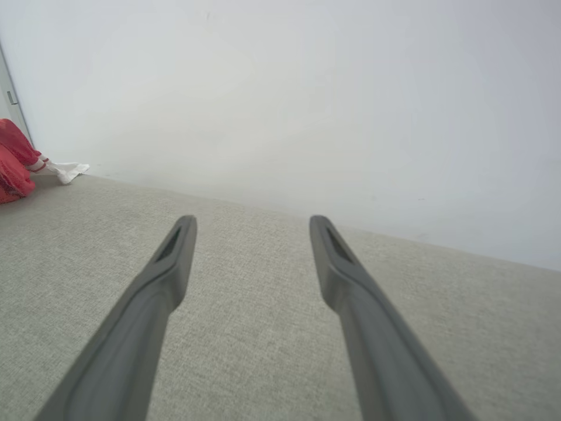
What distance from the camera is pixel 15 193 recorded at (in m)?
0.353

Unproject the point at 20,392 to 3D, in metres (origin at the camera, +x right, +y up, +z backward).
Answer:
(-0.149, -0.105, -0.142)

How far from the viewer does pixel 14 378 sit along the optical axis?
0.148 metres

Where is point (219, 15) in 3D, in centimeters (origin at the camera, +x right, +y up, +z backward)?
(-10.3, 33.2, -46.6)

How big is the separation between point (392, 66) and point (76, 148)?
0.778 meters

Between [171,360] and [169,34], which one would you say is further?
[169,34]

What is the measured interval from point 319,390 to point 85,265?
0.718 feet

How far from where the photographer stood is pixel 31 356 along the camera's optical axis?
0.526ft

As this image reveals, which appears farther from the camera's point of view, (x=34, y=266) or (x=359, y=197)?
(x=359, y=197)

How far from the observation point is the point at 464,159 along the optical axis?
45.1cm

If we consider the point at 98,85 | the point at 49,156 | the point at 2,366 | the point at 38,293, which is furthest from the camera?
the point at 49,156

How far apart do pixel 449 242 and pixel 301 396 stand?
0.444 meters

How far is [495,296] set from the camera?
0.837ft

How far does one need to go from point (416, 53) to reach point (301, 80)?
16.6 cm

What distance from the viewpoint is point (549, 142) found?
0.410 m

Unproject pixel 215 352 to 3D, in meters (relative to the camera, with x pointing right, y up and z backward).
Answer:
(-0.042, -0.091, -0.178)

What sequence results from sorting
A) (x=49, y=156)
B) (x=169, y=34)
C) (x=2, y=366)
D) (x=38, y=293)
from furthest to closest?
1. (x=49, y=156)
2. (x=169, y=34)
3. (x=38, y=293)
4. (x=2, y=366)

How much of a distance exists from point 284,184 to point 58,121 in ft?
2.133

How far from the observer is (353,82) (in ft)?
1.478

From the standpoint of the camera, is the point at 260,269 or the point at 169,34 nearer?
the point at 260,269

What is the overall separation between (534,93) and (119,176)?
819mm

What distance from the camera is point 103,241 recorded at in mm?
274

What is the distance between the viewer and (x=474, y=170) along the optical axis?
0.452 m
